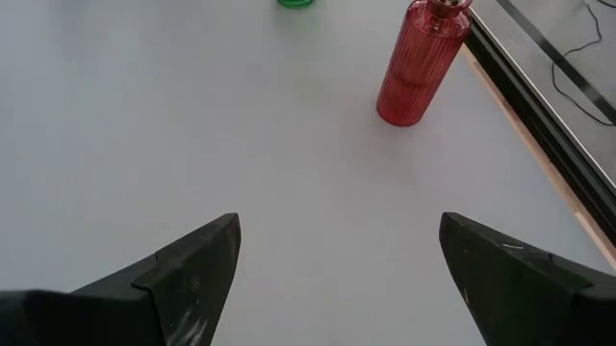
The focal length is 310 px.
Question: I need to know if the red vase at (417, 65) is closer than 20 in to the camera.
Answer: Yep

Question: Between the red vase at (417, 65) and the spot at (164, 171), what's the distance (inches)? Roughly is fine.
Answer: 10

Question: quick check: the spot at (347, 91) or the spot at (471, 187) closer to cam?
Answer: spot at (471, 187)

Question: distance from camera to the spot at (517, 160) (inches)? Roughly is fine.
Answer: 12

